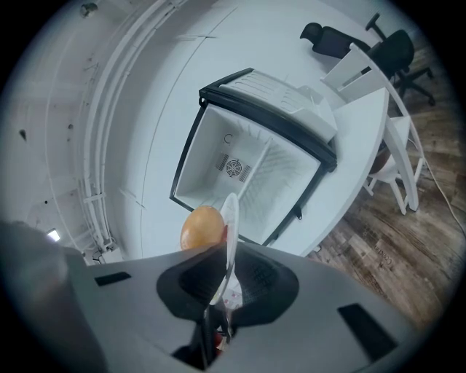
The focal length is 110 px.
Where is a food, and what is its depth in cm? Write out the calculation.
Pixel: (202, 228)
Edge pixels: (182, 229), (224, 222)
Span in the image = √((224 - 182)² + (229 - 222)²) = 43 px
Actual span ≈ 5.9 cm
Depth = focal length × actual span / span in the image = 110 × 5.9 / 43 = 15.1 cm
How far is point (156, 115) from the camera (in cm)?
103.3
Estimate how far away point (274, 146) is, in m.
0.427
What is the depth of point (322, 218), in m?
0.244
